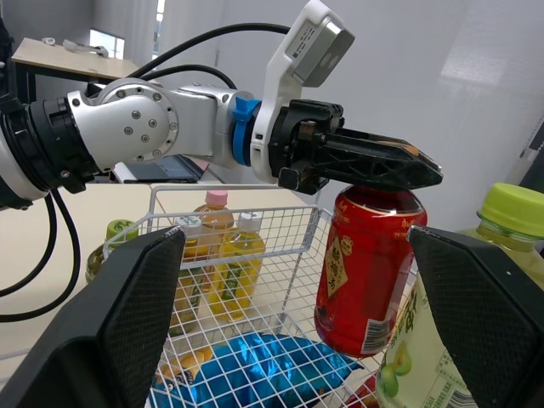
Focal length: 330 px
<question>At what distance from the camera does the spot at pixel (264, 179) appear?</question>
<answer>About 24.9 centimetres</answer>
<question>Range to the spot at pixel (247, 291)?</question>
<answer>About 46.3 centimetres</answer>
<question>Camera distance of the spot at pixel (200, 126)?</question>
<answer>About 25.6 centimetres</answer>
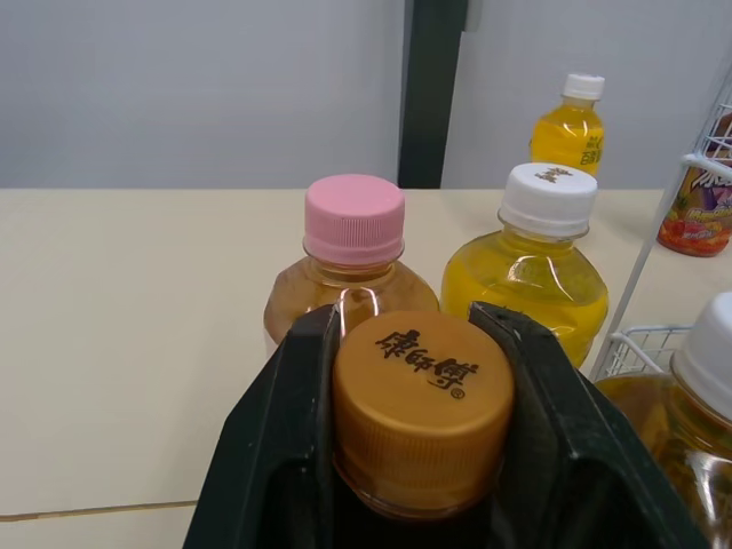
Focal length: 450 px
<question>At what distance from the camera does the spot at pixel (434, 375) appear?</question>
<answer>About 7.2 centimetres</answer>
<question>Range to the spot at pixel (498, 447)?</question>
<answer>About 6.8 centimetres</answer>
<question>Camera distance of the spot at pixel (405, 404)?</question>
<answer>About 6.6 centimetres</answer>
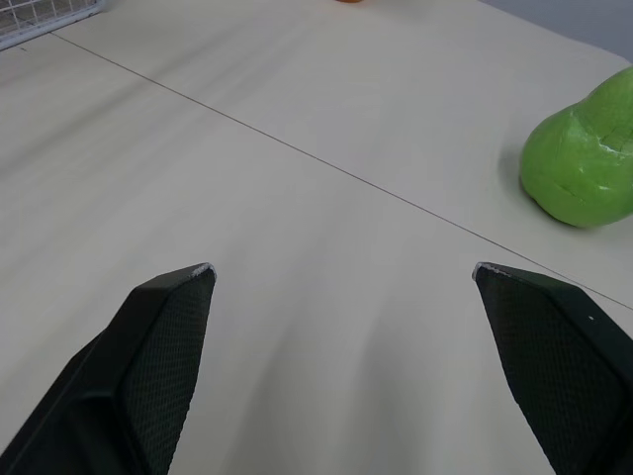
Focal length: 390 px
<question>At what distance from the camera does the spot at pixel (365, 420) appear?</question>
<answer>About 14.5 centimetres</answer>
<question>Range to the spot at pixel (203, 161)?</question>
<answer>About 21.5 centimetres</answer>
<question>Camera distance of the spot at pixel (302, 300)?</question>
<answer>About 17.2 centimetres</answer>
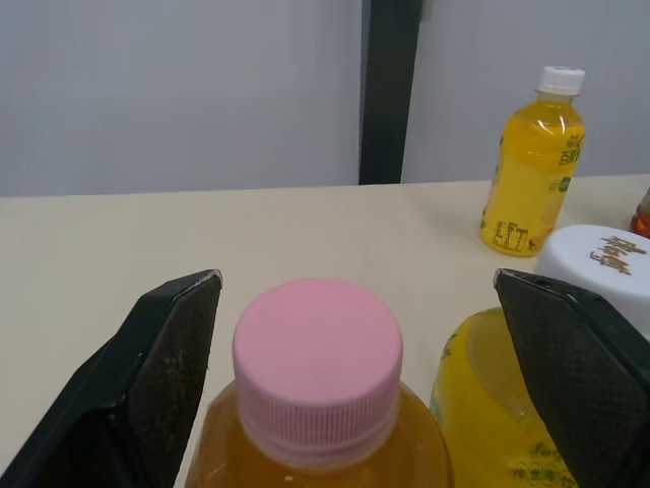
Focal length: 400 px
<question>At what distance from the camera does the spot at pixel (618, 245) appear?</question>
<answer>About 8.9 centimetres</answer>
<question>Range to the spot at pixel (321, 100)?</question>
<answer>About 57.2 centimetres</answer>
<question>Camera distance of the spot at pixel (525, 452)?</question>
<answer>About 8.9 centimetres</answer>
